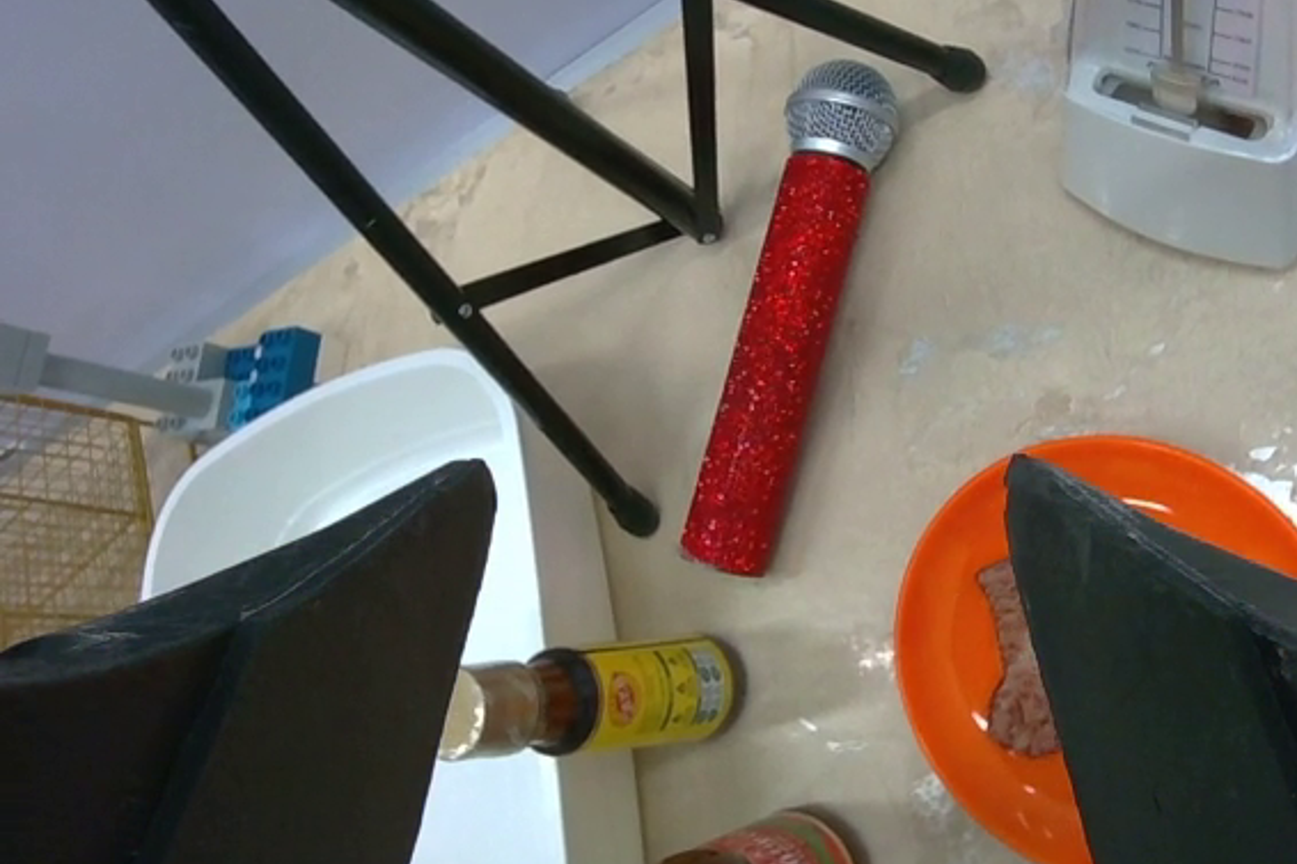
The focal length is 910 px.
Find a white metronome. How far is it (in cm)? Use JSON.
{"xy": [1245, 35], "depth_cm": 25.6}
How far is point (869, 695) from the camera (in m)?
0.365
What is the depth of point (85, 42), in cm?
47.5
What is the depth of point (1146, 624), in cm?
9.6
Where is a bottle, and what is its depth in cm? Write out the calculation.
Position in the image: (665, 690)
Edge pixels: (584, 649), (592, 747)
Apparent size = √((592 - 584)² + (747 - 649)²) = 98 px
True size ≈ 3.3 cm
Depth = focal length · true size / apparent size = 910 · 3.3 / 98 = 30.6 cm
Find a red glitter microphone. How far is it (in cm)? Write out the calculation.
Position in the image: (842, 106)
Edge pixels: (710, 565), (857, 66)
Apparent size = √((857 - 710)² + (565 - 66)²) = 520 px
True size ≈ 22.1 cm
Depth = focal length · true size / apparent size = 910 · 22.1 / 520 = 38.7 cm
